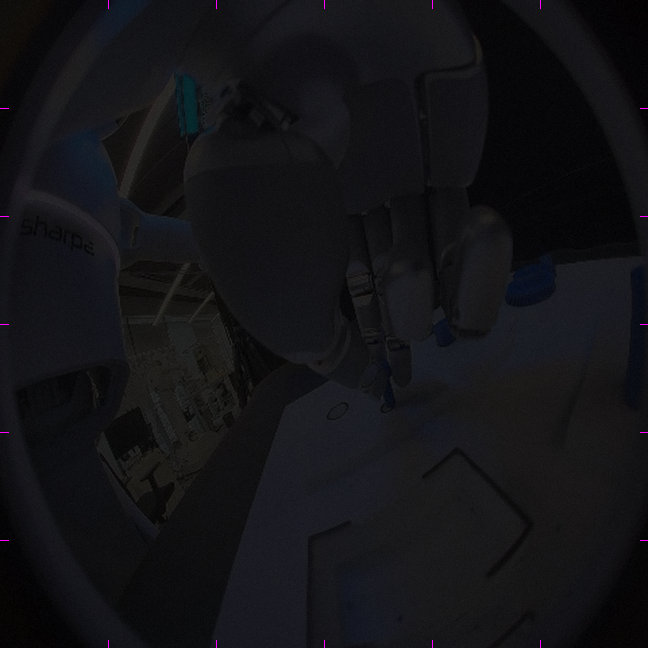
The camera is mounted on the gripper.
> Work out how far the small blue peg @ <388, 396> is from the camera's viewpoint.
126 millimeters
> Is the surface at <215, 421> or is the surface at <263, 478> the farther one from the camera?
the surface at <215, 421>
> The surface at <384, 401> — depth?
141 millimeters
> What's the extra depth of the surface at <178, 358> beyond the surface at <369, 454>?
2587 millimeters
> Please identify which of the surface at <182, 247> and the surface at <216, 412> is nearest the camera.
the surface at <182, 247>
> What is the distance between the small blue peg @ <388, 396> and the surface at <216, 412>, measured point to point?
3537 millimeters
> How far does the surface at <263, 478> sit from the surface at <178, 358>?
3779 millimeters
